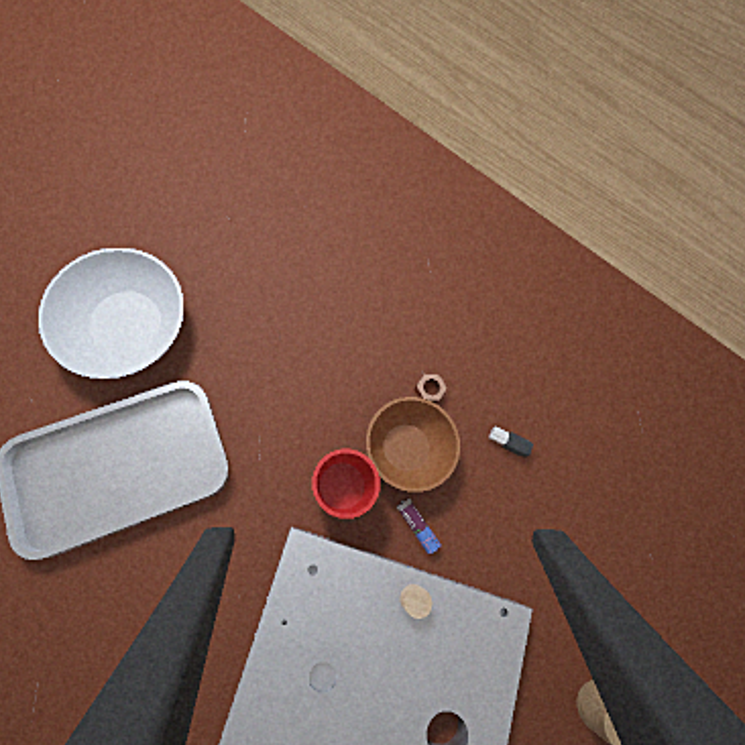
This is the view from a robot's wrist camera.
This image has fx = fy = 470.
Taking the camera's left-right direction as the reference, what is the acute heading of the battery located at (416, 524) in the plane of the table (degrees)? 55 degrees
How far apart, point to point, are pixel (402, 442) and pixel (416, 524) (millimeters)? 76 millimetres
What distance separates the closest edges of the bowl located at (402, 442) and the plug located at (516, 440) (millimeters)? 44 millimetres
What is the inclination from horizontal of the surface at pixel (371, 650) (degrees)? 0 degrees
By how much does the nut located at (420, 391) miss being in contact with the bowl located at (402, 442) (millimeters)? 12 millimetres
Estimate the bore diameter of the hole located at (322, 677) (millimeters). 22 millimetres
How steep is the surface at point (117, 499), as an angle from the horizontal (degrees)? 0 degrees
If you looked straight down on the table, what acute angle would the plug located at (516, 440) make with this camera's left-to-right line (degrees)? 25 degrees
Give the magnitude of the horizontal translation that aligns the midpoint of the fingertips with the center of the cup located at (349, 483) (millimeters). 30 millimetres
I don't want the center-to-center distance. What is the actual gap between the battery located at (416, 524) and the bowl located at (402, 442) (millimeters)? 12 millimetres
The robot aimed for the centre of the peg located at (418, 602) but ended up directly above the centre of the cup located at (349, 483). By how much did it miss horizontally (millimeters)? 111 millimetres
